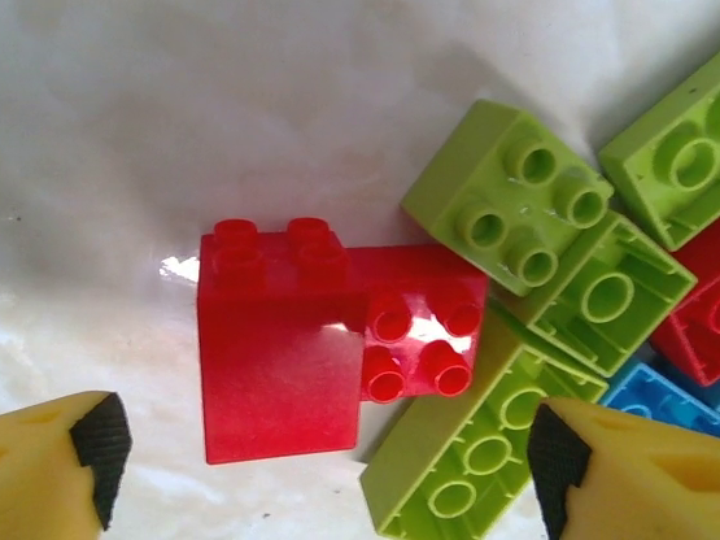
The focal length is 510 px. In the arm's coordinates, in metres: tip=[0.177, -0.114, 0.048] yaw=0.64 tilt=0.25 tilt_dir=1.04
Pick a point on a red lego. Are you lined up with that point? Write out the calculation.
Red lego: pixel (286, 358)
Where the gripper would land: (314, 382)
Gap right in the picture: about -0.005 m
Gap up in the picture: about 0.006 m
Picture right, in the arm's axes = (cos(yaw), sin(yaw)) = (cos(0.64), sin(0.64)) = (0.802, 0.597)
Picture up, in the arm's axes = (-sin(yaw), cos(yaw)) = (-0.597, 0.802)
Move = gap right * picture right + gap up * picture up = -0.005 * (0.802, 0.597) + 0.006 * (-0.597, 0.802) = (-0.008, 0.002) m
New position = tip + move = (0.177, -0.114) + (-0.008, 0.002) = (0.169, -0.112) m
Length of the move = sqrt((-0.008)^2 + 0.002^2) = 0.008 m
Lined up (within 0.02 m)? 0.008 < 0.02, so yes
